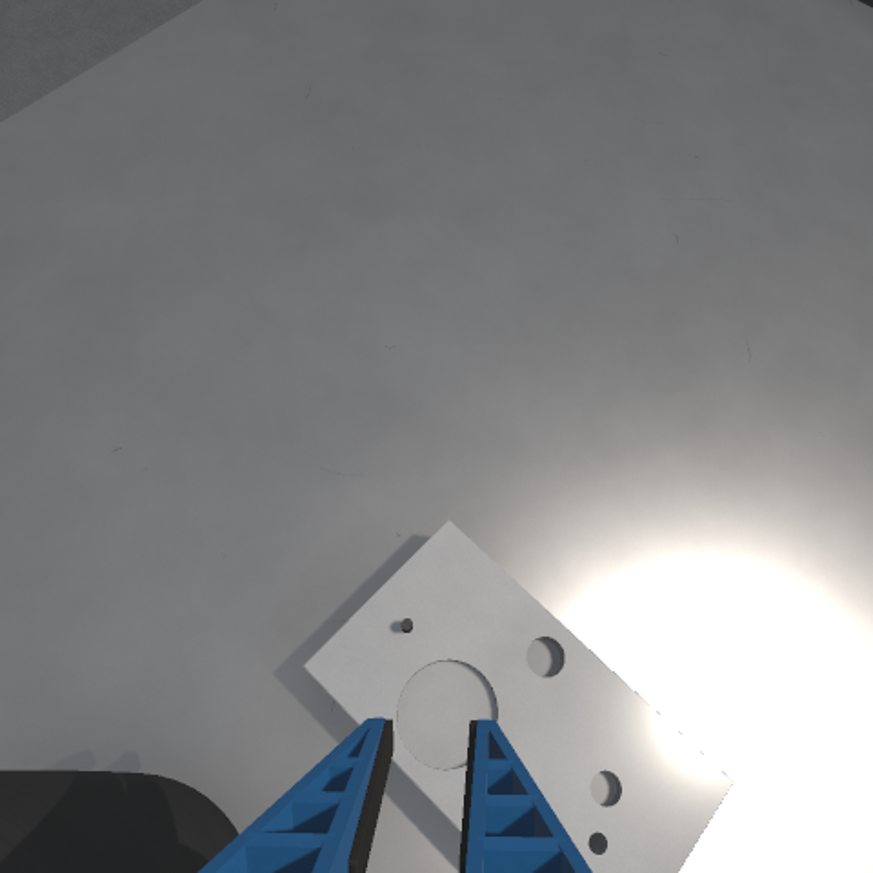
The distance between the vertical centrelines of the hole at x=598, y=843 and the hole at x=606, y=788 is 18 mm.
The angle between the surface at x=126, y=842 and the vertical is 2°.
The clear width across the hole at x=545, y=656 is 16 mm.
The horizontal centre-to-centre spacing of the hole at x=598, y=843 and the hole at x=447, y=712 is 70 mm.
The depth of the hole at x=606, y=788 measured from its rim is 7 mm.
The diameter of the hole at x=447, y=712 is 39 mm.
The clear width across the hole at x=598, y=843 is 7 mm.
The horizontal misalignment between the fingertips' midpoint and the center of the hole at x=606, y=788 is 71 mm.
